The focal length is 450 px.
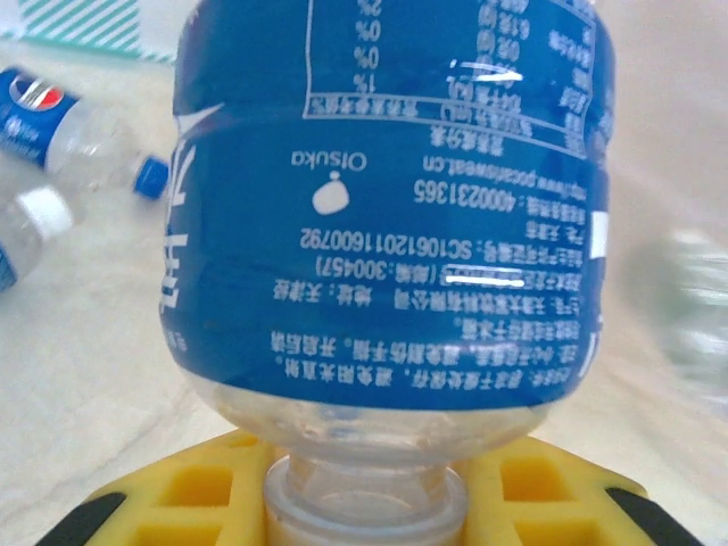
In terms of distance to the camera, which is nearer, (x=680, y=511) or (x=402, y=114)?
(x=402, y=114)

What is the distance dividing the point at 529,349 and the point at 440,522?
0.026 m

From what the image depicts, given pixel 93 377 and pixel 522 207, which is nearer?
pixel 522 207

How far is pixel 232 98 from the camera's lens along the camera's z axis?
0.061m

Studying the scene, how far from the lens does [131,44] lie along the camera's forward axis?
0.421 metres

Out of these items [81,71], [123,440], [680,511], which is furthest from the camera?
[680,511]

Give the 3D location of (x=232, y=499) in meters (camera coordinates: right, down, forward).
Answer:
(-0.017, 0.031, 0.061)

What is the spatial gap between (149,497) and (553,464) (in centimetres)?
5.9

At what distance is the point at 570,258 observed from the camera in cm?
6.4

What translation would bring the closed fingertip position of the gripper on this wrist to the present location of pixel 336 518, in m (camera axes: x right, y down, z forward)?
(-0.004, -0.003, -0.034)

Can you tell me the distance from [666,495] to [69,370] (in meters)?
0.517

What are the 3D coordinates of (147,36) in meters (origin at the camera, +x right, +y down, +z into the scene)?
(-0.199, -0.225, 0.418)

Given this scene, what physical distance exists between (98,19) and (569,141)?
18.50 inches

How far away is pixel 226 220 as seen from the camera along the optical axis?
0.061m

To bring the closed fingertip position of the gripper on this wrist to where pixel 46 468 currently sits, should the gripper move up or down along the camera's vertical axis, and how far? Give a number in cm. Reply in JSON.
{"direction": "down", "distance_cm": 7.3}

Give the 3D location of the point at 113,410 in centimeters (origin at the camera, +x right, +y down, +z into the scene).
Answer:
(-15.0, 8.3, 27.2)

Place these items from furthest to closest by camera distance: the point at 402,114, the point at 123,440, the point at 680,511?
the point at 680,511, the point at 123,440, the point at 402,114

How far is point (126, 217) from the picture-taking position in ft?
1.095

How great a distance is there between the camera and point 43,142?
0.929 feet

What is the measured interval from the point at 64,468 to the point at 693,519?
0.530 m

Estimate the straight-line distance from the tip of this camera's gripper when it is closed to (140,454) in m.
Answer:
0.231

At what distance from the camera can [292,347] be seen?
0.057 m

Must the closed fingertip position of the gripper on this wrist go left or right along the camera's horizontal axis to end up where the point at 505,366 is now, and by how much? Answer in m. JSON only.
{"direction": "right", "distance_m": 0.019}

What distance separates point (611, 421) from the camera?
17.24 inches

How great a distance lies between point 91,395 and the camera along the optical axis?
27.1cm

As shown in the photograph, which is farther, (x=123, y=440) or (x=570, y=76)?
(x=123, y=440)

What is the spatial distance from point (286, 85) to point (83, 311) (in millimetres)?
294
